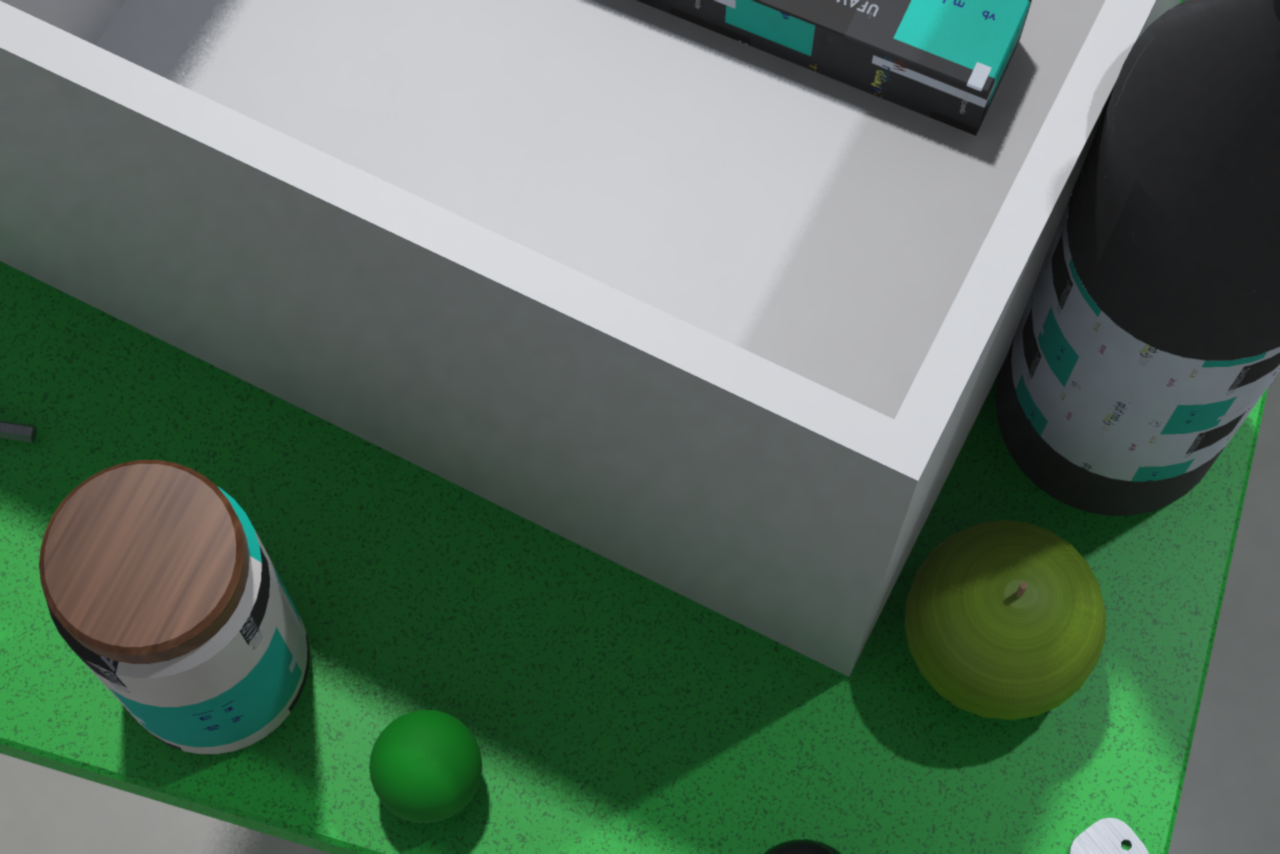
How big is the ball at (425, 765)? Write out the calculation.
Actual size ≈ 3.9 cm
Edge pixels: (425, 710), (425, 822)
Size in the image = 822 − 710 = 112 px
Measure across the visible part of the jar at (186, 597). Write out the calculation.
Actual size ≈ 6.7 cm
Edge pixels: (99, 677), (256, 534)
Size in the image = √((256 − 99)² + (677 − 534)²) = 212 px
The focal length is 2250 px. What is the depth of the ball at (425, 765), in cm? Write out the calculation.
Depth = focal length × actual size ÷ size in the image = 2250 × 3.9 ÷ 112 = 78.3 cm
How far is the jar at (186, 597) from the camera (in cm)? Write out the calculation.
Depth = focal length × actual size ÷ size in the image = 2250 × 6.7 ÷ 212 = 71.1 cm
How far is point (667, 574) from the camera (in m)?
0.82
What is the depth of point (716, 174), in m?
0.90
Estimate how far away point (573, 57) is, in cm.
91.6
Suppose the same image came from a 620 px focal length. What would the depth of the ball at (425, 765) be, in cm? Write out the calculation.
Depth = focal length × actual size ÷ size in the image = 620 × 3.9 ÷ 112 = 21.6 cm
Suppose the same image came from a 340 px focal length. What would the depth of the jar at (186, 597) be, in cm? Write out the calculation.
Depth = focal length × actual size ÷ size in the image = 340 × 6.7 ÷ 212 = 10.7 cm
